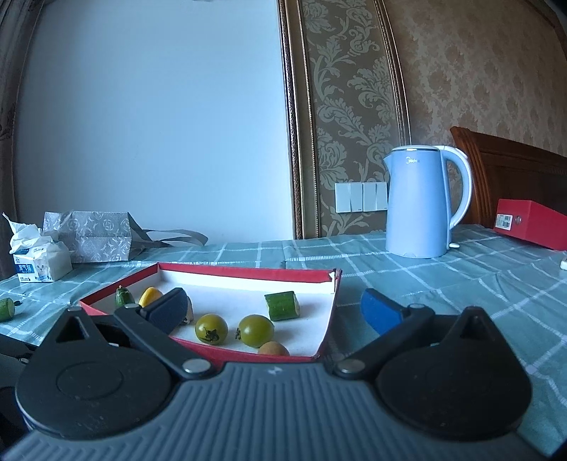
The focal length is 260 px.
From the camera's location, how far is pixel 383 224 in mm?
795

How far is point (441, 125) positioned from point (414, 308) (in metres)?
1.02

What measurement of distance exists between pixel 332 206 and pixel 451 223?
0.37 meters

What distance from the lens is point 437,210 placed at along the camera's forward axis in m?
0.47

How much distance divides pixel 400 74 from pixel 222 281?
857mm

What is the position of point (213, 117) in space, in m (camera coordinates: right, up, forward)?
(-0.191, 0.341, 0.774)

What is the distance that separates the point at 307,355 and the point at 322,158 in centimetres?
62.5

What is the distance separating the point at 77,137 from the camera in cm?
77.6

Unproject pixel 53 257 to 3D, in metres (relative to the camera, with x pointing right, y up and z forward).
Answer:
(-0.479, -0.070, 0.424)

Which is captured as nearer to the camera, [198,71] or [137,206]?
[198,71]

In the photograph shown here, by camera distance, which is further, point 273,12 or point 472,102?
point 472,102

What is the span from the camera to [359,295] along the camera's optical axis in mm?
359

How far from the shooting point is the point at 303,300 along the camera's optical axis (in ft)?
1.14

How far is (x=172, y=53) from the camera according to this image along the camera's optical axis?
73.1cm

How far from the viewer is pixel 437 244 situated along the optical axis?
0.48 m

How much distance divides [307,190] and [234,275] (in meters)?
0.43

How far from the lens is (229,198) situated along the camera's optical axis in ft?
2.68

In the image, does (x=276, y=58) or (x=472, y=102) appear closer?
(x=276, y=58)

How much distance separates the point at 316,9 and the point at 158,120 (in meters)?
0.67

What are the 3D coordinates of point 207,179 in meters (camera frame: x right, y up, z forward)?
(-0.209, 0.147, 0.808)

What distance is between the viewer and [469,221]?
0.75 meters
